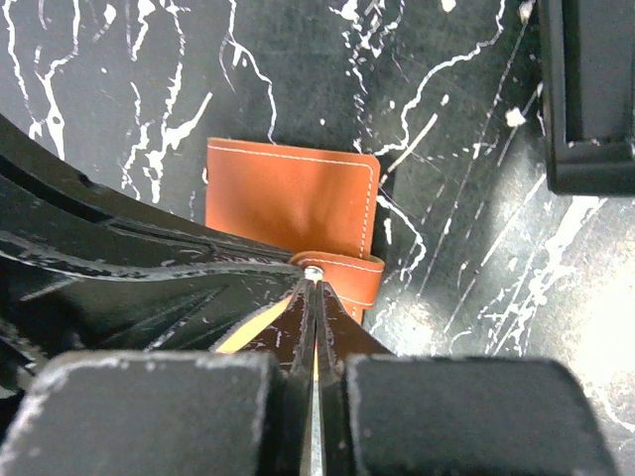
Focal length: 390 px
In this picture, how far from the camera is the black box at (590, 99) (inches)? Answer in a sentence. The camera is separated from the black box at (590, 99) by 4 inches.
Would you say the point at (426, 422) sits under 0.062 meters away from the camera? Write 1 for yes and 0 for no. 1
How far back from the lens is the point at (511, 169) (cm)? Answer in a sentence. Looking through the camera, the point at (511, 169) is about 15 centimeters away.
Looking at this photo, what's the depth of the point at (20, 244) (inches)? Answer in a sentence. The estimated depth of the point at (20, 244) from the camera is 3 inches.
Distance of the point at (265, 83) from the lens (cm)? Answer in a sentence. In this image, the depth of the point at (265, 83) is roughly 17 centimeters.
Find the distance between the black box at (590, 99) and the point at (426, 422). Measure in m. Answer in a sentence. The 3D distance between the black box at (590, 99) and the point at (426, 422) comes to 0.11 meters.
